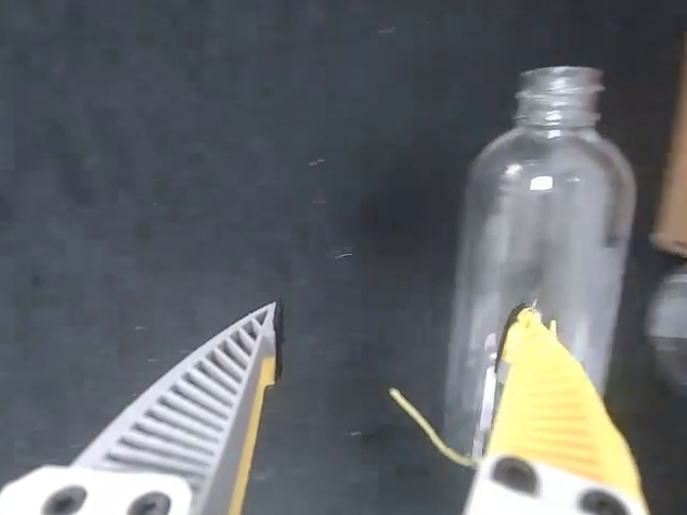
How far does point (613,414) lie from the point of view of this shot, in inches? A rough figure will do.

7 inches

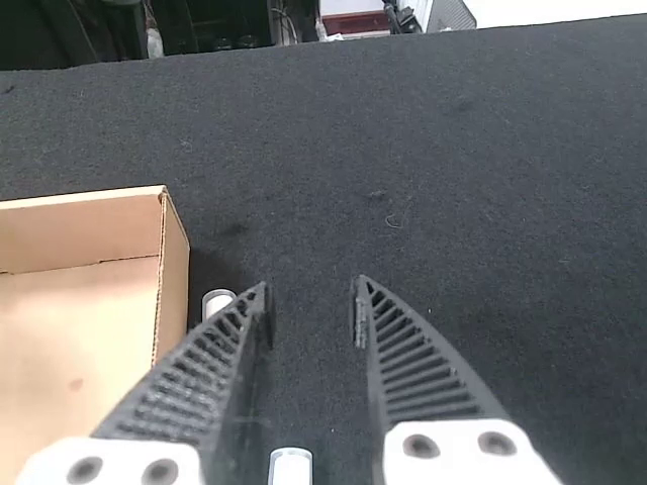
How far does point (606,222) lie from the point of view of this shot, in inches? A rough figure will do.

11 inches

